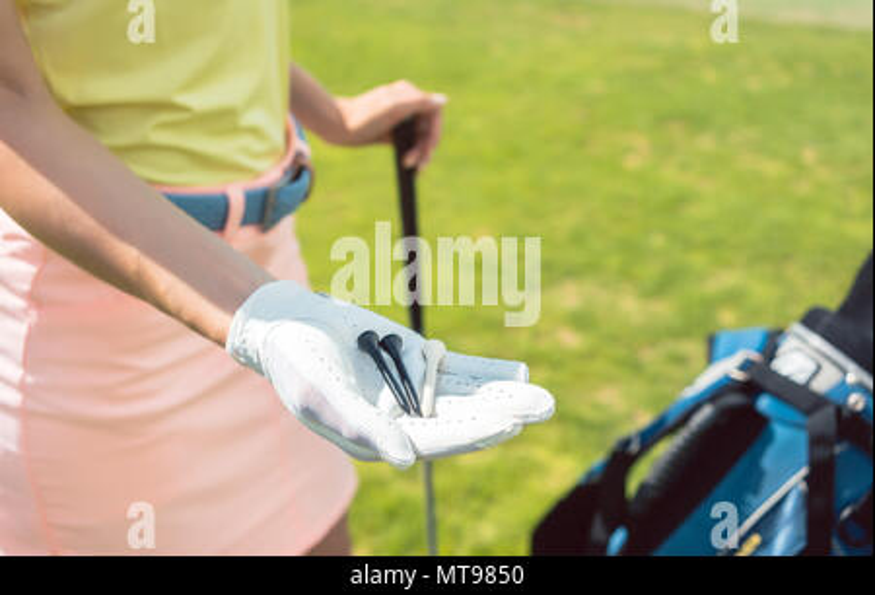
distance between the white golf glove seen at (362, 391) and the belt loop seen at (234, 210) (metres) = 0.229
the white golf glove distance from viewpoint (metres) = 0.915
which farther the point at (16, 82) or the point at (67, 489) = point at (67, 489)
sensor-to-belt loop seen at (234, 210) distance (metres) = 1.074
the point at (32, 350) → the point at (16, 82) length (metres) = 0.212
